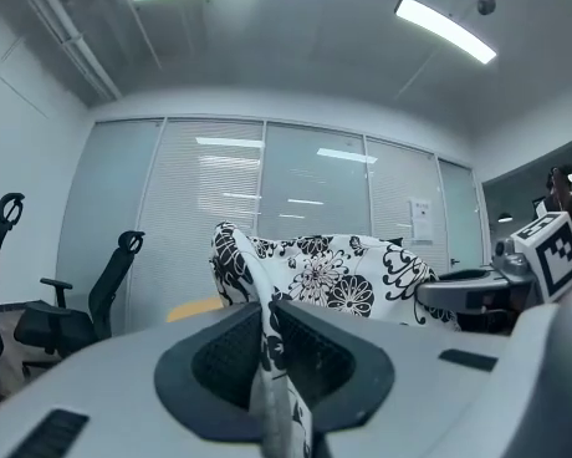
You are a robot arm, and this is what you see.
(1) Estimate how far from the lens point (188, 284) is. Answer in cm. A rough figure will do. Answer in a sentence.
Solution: In this image, the depth of point (188, 284) is roughly 143 centimeters.
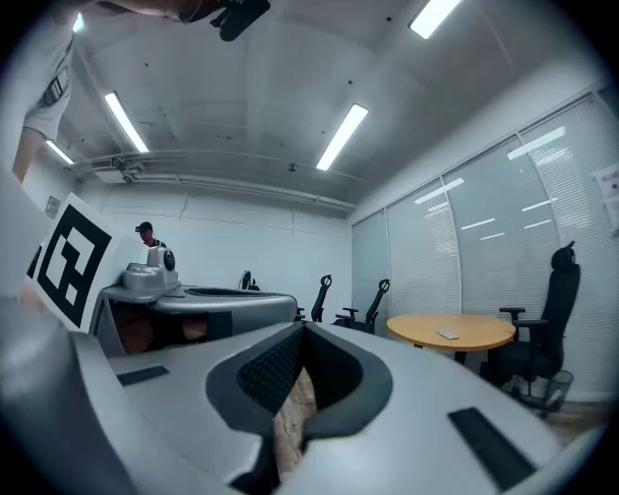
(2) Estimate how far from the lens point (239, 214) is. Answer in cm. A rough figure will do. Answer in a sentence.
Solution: In this image, the depth of point (239, 214) is roughly 306 centimeters.
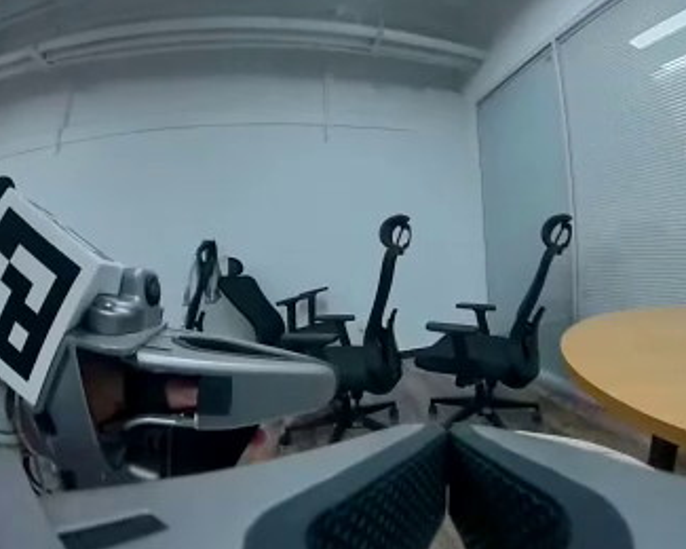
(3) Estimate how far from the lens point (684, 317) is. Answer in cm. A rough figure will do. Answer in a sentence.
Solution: In this image, the depth of point (684, 317) is roughly 55 centimeters.
